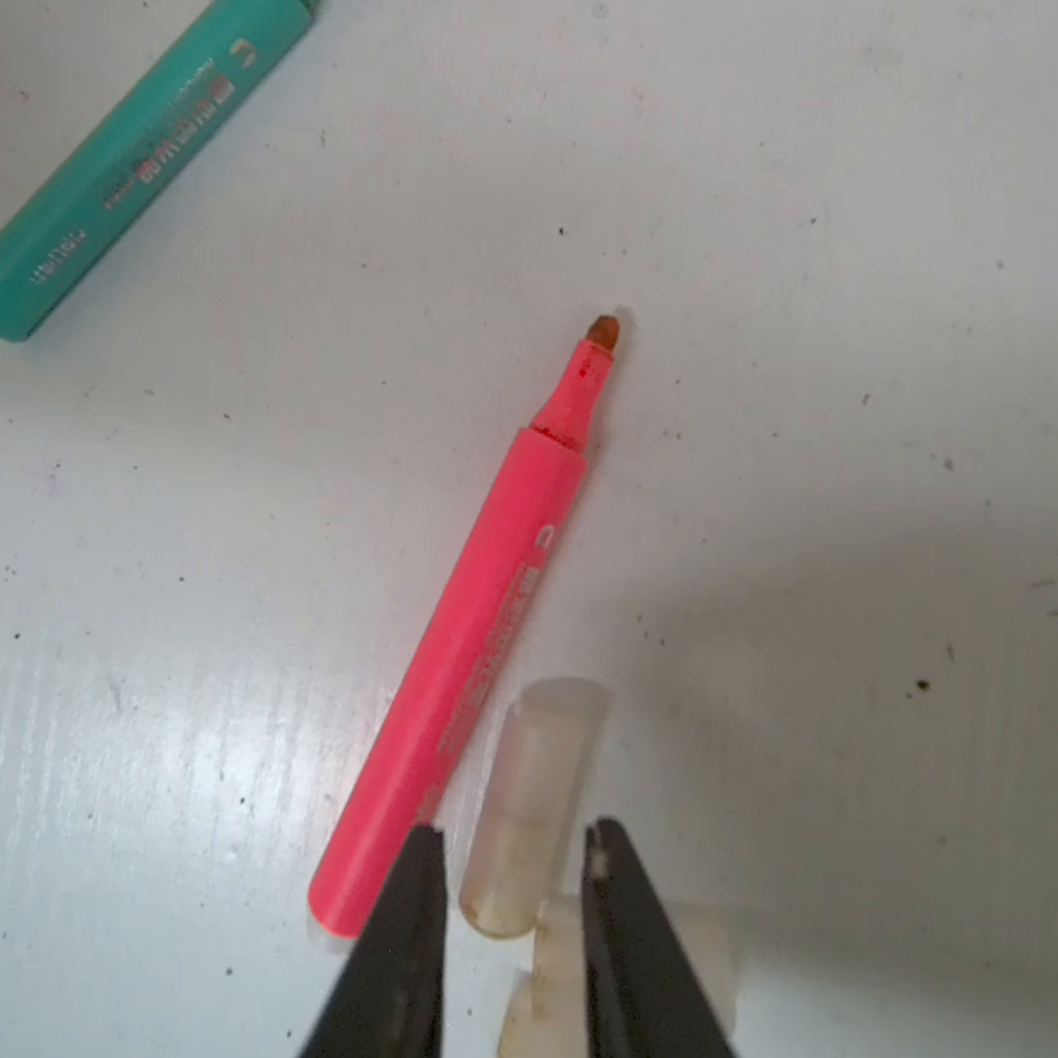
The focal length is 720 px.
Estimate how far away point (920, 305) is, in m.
0.141
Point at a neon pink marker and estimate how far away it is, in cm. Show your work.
Pixel: (476, 620)
Edge pixels: (436, 607), (510, 641)
Size in the image = √((510 − 436)² + (641 − 607)²) = 81 px
Physical size ≈ 1.5 cm
Depth = focal length × physical size / size in the image = 720 × 1.5 / 81 = 13.3 cm
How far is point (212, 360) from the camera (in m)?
0.154
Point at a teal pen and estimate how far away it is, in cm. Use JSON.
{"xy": [232, 45], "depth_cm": 14.7}
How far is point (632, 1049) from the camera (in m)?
0.062
